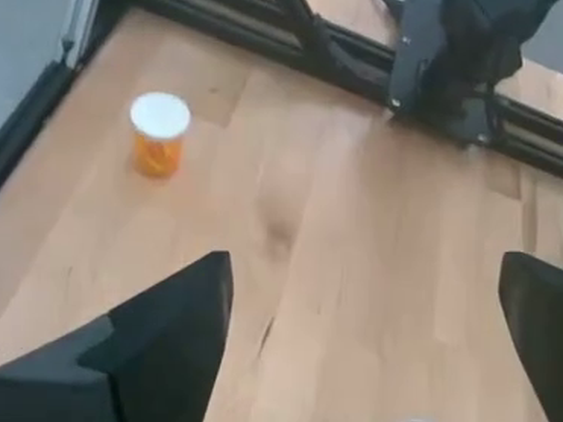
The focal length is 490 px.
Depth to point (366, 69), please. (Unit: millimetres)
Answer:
534 mm
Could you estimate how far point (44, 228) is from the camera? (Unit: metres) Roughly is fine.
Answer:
0.39 m
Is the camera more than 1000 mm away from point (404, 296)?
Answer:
no
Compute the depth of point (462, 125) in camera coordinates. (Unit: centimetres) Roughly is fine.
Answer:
53 cm
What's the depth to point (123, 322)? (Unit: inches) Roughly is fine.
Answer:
3 in
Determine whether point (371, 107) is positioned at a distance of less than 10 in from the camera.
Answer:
no
